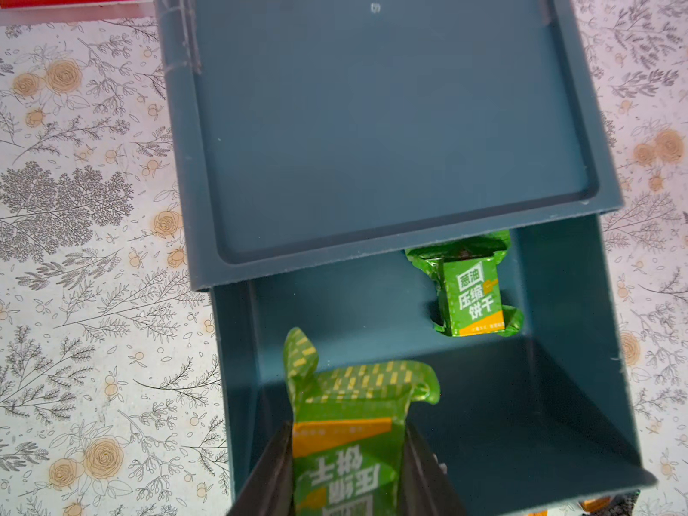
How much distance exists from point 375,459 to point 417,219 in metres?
0.08

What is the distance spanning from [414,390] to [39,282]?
0.42m

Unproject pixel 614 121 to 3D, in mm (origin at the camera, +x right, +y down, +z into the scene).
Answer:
(346, -163, 364)

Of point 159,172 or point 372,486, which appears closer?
point 372,486

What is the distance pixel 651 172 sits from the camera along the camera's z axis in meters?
0.36

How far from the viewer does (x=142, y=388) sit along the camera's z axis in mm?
311

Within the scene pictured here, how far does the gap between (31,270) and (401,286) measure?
0.40 m

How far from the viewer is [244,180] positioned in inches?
4.62

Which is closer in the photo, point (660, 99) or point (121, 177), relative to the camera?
point (121, 177)

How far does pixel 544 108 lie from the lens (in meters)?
0.13

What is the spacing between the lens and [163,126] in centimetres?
34.3

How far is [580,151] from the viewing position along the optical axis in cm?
12.7

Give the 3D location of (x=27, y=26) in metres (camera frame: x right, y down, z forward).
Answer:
(-0.360, -0.249, 0.350)

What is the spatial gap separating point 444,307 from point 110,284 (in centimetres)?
34.7

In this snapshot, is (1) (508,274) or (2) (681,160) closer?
(1) (508,274)

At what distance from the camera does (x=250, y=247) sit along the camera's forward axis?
0.375 ft

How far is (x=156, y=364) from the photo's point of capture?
314mm

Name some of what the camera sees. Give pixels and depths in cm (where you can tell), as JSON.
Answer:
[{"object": "open drawer", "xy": [574, 277]}, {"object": "green cookie", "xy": [351, 402], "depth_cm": 7.8}]
